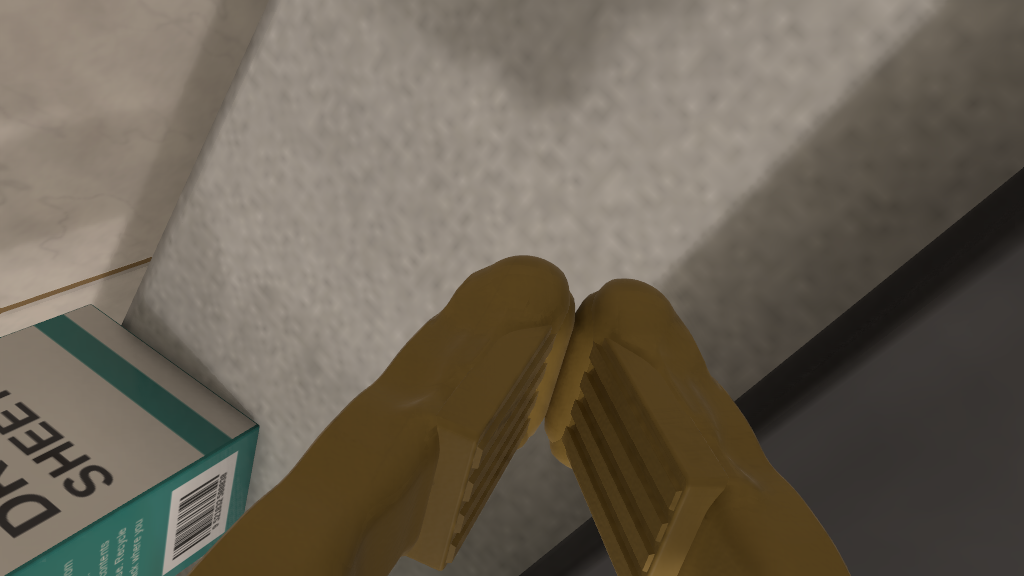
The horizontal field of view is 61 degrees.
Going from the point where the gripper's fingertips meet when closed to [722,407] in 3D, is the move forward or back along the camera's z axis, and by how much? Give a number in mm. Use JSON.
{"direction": "back", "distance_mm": 23}

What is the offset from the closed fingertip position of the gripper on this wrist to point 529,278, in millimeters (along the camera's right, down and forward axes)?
(-5, -10, -17)

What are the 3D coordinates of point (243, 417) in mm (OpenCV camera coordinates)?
(-89, 43, 287)

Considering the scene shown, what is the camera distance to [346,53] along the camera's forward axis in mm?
220

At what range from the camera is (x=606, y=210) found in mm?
197

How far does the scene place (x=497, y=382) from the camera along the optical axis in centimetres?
10.3

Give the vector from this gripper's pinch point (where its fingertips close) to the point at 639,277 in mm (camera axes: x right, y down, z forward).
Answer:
(22, -11, 63)

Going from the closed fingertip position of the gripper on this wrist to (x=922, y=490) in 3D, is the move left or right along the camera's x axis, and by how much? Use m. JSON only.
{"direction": "right", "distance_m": 0.061}

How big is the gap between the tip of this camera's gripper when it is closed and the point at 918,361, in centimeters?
5.8

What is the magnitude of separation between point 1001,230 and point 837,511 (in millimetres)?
57

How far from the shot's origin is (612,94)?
0.188 meters

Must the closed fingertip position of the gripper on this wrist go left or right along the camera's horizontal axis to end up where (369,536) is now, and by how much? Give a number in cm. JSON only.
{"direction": "left", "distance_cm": 2.1}

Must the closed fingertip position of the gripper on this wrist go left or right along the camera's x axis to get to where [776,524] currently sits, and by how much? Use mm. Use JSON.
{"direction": "right", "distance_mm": 22}

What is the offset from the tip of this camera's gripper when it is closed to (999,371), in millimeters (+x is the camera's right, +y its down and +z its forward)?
(67, 4, -3)

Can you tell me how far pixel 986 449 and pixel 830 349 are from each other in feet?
0.096

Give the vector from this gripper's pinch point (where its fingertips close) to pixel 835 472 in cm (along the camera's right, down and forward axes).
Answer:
(4.9, 2.4, 1.6)

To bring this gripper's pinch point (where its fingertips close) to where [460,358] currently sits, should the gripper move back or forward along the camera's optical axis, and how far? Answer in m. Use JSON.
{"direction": "back", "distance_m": 0.029}

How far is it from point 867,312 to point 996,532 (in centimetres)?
4.1

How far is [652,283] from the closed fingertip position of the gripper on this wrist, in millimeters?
67

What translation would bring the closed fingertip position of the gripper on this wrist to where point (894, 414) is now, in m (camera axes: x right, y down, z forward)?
(0.056, 0.012, 0.008)
